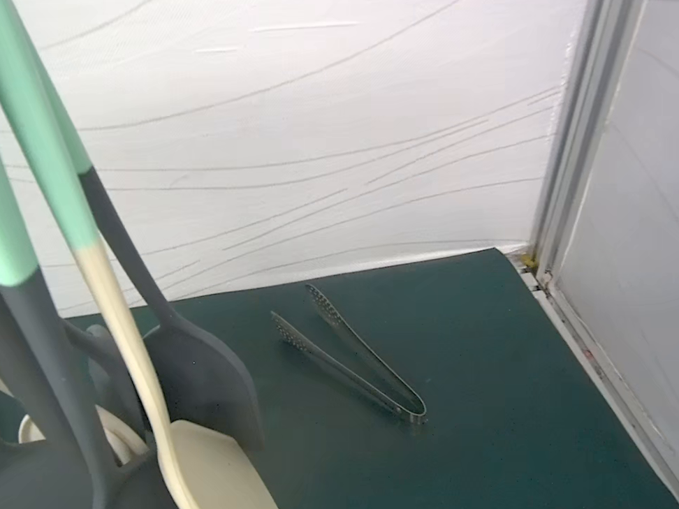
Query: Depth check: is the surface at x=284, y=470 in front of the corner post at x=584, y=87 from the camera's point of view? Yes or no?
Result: yes
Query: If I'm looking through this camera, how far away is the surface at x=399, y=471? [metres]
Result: 0.396 m
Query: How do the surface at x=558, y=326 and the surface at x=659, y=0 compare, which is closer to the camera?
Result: the surface at x=659, y=0
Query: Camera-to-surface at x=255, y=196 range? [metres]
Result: 0.510 m
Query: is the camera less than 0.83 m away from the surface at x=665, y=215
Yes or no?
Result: yes
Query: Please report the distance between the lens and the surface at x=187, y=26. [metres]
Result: 0.402 m
